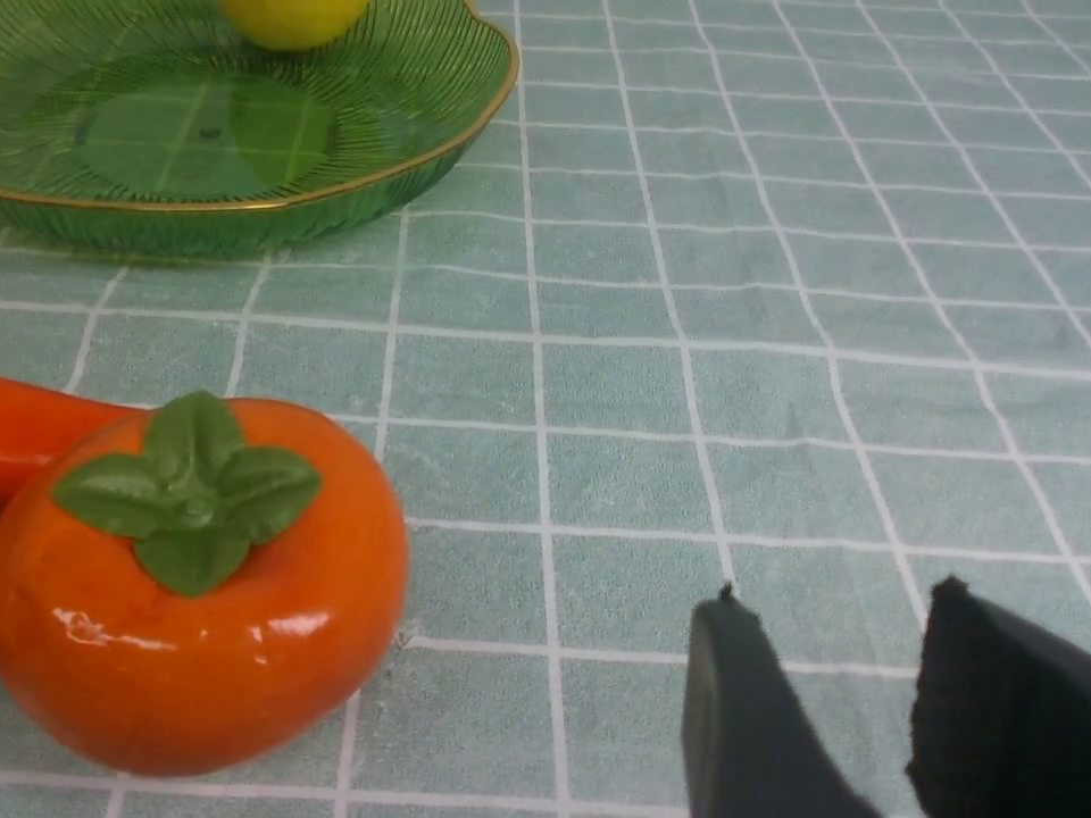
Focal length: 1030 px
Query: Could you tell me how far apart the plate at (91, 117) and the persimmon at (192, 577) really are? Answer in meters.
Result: Estimated: 0.305 m.
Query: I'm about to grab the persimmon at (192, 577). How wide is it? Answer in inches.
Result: Somewhere near 3.5 in.
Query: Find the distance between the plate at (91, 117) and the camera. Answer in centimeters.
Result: Approximately 43.6 cm.
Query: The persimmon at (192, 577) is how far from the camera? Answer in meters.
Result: Approximately 0.195 m.
